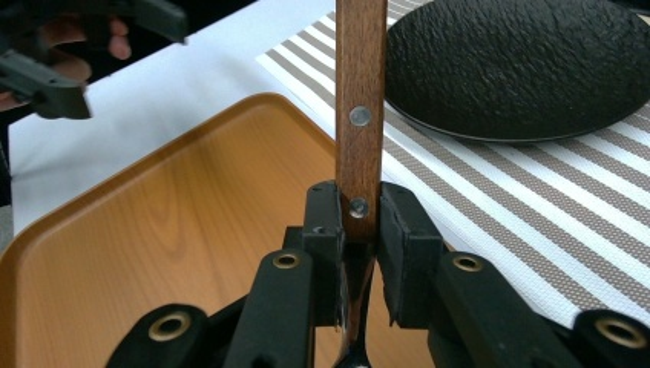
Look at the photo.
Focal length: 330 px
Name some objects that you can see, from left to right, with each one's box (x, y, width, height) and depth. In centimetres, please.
- brown wooden tray: [0, 94, 432, 274]; 25.7 cm
- striped placemat: [258, 12, 392, 315]; 20.1 cm
- black textured plate: [386, 0, 264, 143]; 28.8 cm

